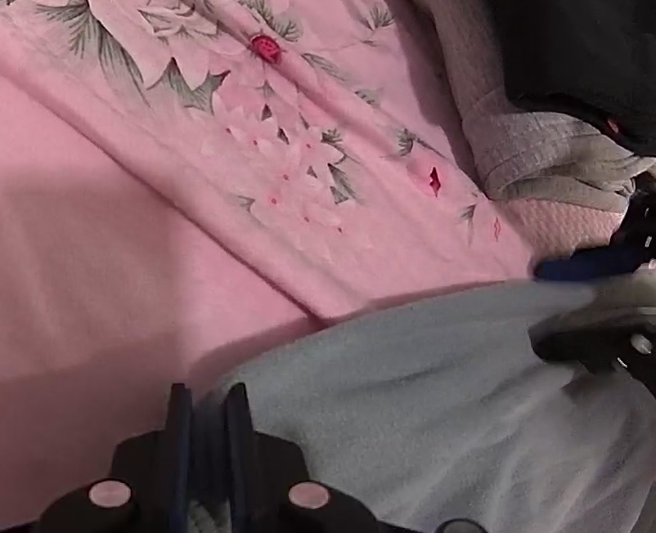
Of the spot at x=540, y=217 and the spot at x=571, y=400, the shallower in depth is the spot at x=571, y=400.
Of the spot at x=474, y=335 and the spot at x=556, y=289, the shallower in depth is the spot at x=474, y=335.
Of the spot at x=11, y=227 and the spot at x=532, y=348, the shallower in depth is the spot at x=11, y=227.
The vector from the spot at x=571, y=400 to the spot at x=532, y=348 has a length of 3.4 centimeters.
Relative to the camera, the spot at x=370, y=211 sits at a depth of 19.5 centimeters.
The direct distance between the spot at x=556, y=289 and the spot at x=540, y=217 works out to 5.5 centimeters.
The Euclidean distance from the spot at x=474, y=335 to the spot at x=11, y=227 measures 16.3 centimeters.
